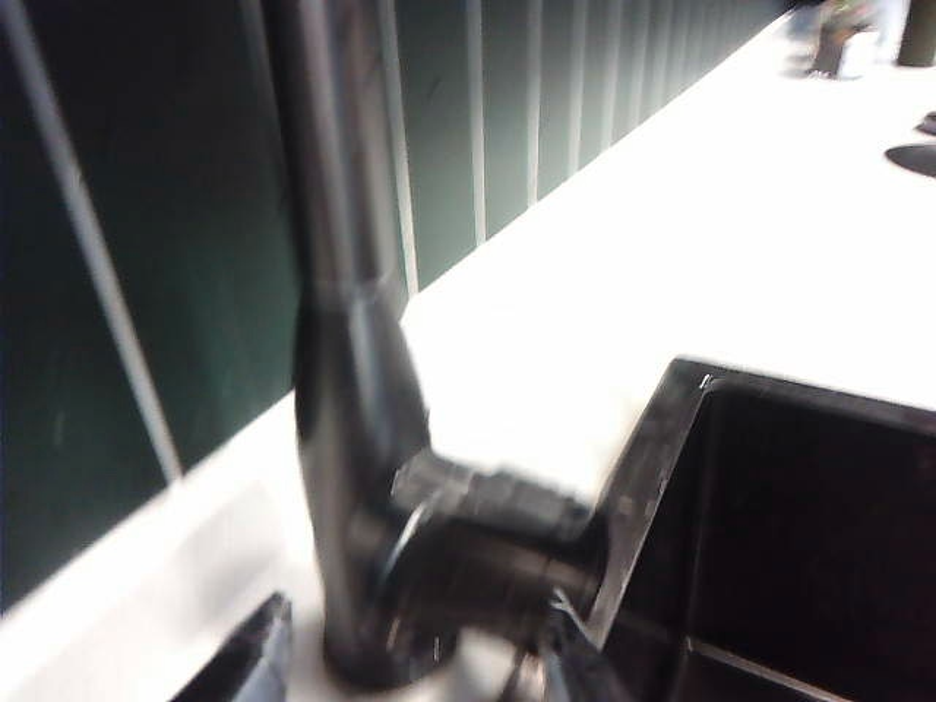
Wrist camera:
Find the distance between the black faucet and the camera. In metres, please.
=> 0.179
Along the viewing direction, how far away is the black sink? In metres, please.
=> 0.397
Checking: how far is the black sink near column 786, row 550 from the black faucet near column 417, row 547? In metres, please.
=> 0.302
